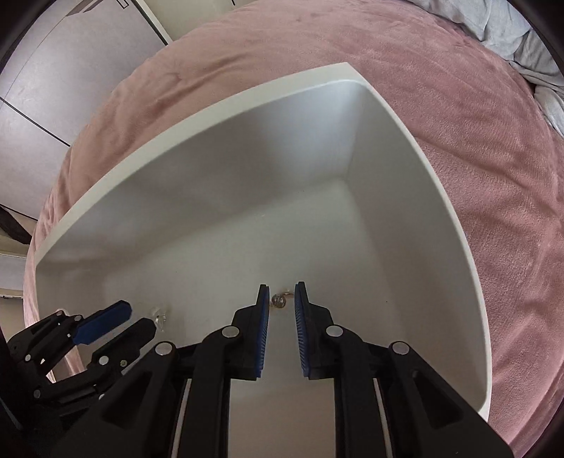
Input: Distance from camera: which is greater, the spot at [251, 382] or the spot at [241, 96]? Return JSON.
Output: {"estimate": "spot at [251, 382]"}
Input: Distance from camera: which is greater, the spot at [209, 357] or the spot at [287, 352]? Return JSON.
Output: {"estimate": "spot at [287, 352]"}
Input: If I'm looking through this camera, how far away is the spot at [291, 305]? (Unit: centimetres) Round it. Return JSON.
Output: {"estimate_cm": 15}
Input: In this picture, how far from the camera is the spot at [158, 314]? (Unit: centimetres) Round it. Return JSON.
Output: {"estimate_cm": 17}
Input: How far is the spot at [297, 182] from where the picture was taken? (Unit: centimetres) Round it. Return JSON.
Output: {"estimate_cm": 15}
